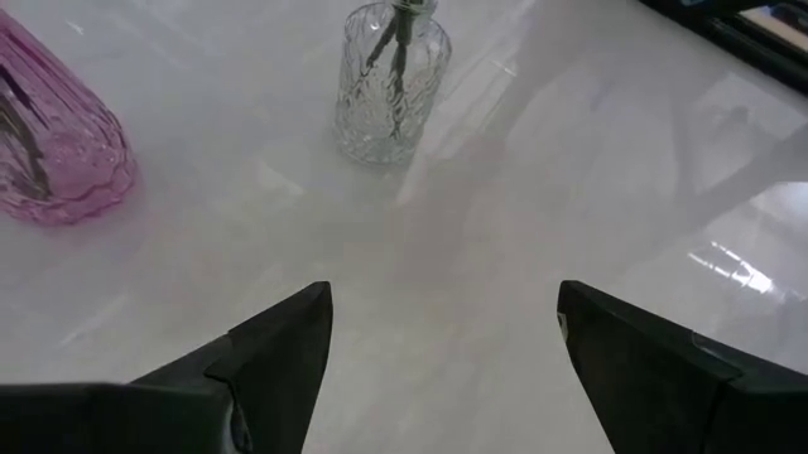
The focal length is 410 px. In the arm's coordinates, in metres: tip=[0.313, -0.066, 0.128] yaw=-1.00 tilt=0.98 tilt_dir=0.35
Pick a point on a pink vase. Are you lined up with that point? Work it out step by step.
Pink vase: pixel (57, 150)
Going straight down, the gripper lands at: (348, 404)
Error right in the picture ≈ -0.162 m
Error up in the picture ≈ 0.099 m
Picture right, in the arm's axes = (cos(yaw), sin(yaw)) = (cos(-1.00), sin(-1.00)) = (0.540, -0.841)
Picture up, in the arm's axes = (-sin(yaw), cos(yaw)) = (0.841, 0.540)
Move = error right · picture right + error up · picture up = -0.162 · (0.540, -0.841) + 0.099 · (0.841, 0.540) = (-0.004, 0.190) m
Goal = tip + move = (0.313, -0.066) + (-0.004, 0.190) = (0.309, 0.124) m
Length of the move = √((-0.004)² + 0.190²) = 0.190 m
Lined up (within 0.02 m)? 0.190 ≥ 0.02, so no
